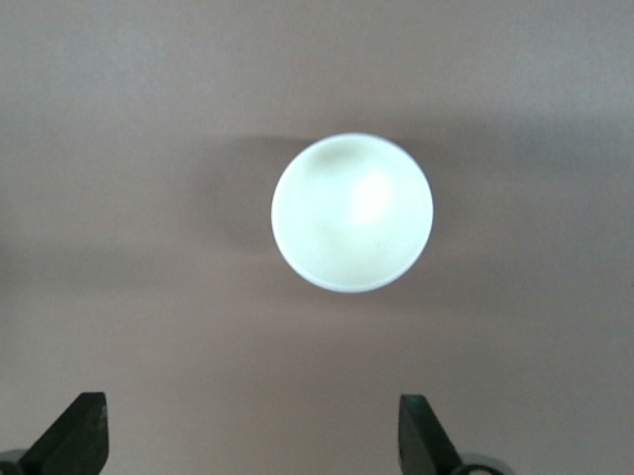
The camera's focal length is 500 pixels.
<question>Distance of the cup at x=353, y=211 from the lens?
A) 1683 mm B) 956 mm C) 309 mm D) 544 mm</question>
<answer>C</answer>
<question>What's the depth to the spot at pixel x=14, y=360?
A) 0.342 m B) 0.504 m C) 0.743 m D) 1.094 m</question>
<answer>A</answer>
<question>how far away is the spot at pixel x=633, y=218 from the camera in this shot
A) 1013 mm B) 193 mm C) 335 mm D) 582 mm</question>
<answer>C</answer>
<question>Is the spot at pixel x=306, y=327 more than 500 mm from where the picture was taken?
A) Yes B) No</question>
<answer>B</answer>
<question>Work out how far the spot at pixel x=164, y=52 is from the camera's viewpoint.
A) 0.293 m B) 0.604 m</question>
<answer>A</answer>
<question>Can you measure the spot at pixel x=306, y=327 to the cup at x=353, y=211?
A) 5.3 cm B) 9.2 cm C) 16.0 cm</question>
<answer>B</answer>
